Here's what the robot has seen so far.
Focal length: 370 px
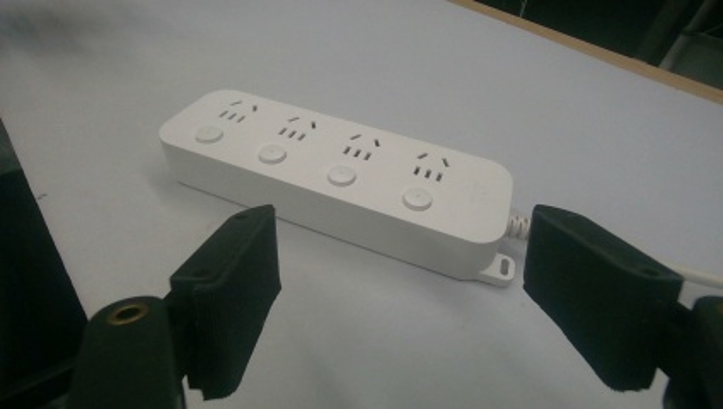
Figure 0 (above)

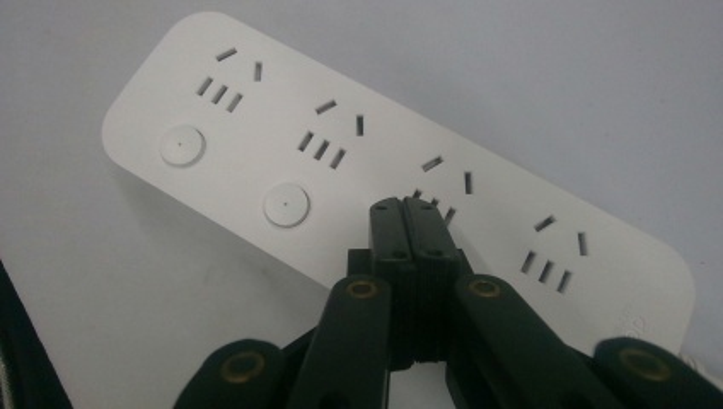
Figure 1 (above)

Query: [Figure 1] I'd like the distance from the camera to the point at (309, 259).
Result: 11.9 cm
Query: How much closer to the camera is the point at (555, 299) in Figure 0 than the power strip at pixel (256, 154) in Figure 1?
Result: 4.0 cm
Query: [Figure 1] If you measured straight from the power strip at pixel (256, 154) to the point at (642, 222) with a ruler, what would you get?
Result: 15.8 cm
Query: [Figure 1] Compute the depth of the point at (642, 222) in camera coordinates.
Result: 15.4 cm
